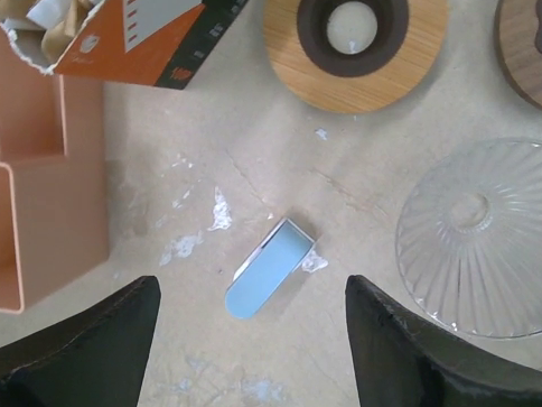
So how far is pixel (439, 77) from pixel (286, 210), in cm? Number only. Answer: 12.5
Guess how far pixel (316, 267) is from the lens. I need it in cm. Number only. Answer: 29.7
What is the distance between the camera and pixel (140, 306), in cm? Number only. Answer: 12.6
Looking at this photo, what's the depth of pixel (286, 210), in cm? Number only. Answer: 29.3
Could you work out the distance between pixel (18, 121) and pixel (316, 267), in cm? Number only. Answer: 20.8
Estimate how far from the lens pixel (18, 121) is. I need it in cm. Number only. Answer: 26.3
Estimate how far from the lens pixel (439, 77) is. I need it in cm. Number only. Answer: 26.0
